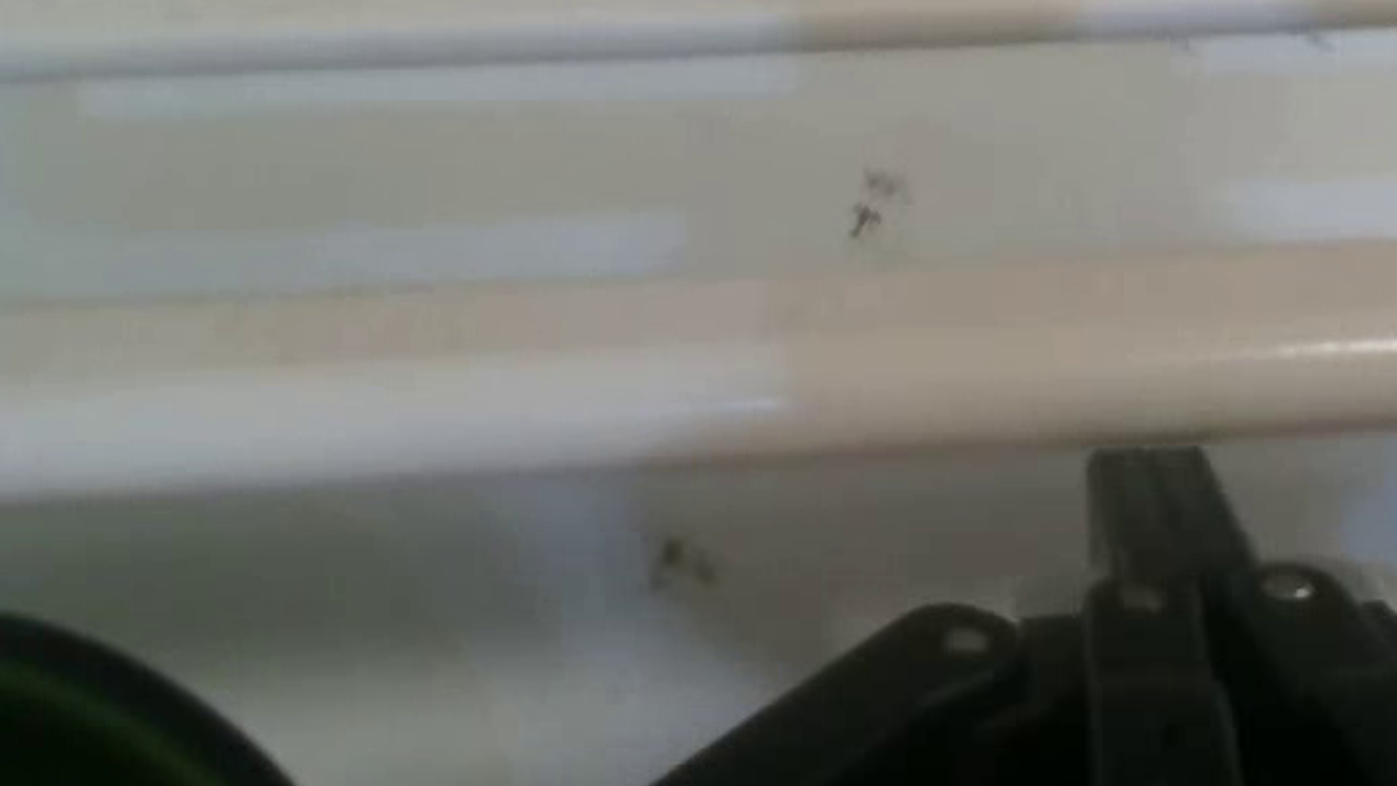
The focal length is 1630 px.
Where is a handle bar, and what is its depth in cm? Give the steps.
Position in the image: (866, 393)
Opposite edges: (860, 280), (869, 450)
Size in the image = sqrt((869 - 860)^2 + (450 - 280)^2) = 170 px
Actual size ≈ 1.8 cm
Depth = focal length * actual size / size in the image = 1630 * 1.8 / 170 = 17.3 cm
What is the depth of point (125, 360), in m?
0.165
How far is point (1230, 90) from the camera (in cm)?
32.5
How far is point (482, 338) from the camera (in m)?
0.168
